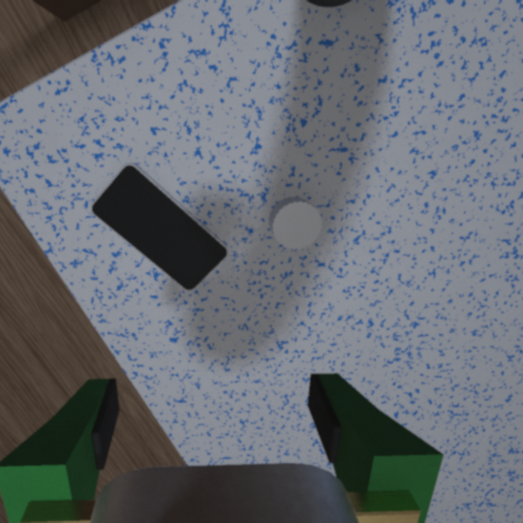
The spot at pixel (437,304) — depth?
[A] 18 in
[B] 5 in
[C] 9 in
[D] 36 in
A

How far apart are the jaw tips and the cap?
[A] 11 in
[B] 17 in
A

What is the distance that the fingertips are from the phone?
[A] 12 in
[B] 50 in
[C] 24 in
A

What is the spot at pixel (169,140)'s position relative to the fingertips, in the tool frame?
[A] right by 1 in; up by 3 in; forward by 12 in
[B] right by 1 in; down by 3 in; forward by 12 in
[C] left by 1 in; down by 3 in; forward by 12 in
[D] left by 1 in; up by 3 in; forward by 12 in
D

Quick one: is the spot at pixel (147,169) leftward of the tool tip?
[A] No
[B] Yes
B

